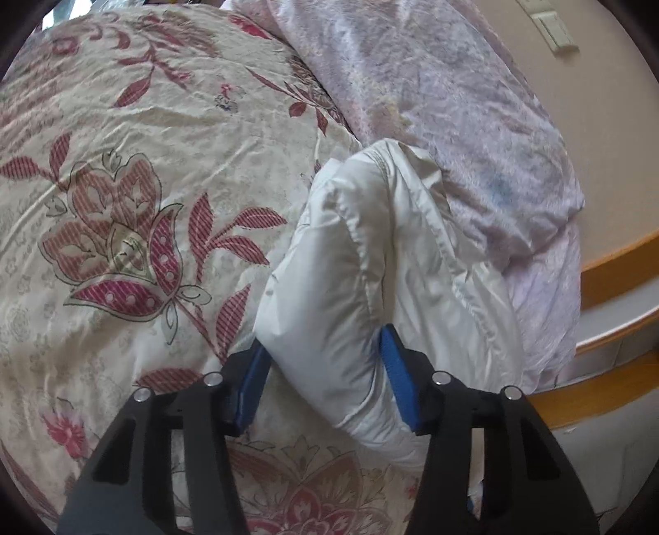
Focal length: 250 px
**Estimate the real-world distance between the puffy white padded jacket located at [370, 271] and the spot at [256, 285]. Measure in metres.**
0.061 m

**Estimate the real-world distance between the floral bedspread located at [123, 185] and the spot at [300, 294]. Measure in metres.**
0.102 m

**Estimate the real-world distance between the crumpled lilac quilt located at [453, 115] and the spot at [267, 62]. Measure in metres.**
0.244 m

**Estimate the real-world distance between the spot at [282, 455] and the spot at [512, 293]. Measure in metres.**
0.469 m

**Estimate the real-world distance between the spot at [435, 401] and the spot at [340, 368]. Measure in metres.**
0.048 m

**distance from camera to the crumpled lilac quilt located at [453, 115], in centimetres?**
26.3 cm

